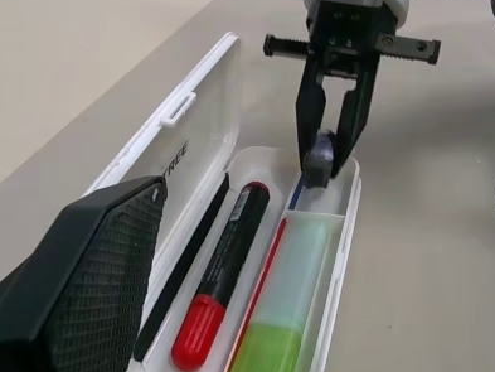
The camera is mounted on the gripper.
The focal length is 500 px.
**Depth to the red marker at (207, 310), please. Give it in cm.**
23.3 cm

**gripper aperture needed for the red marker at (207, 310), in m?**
0.017 m

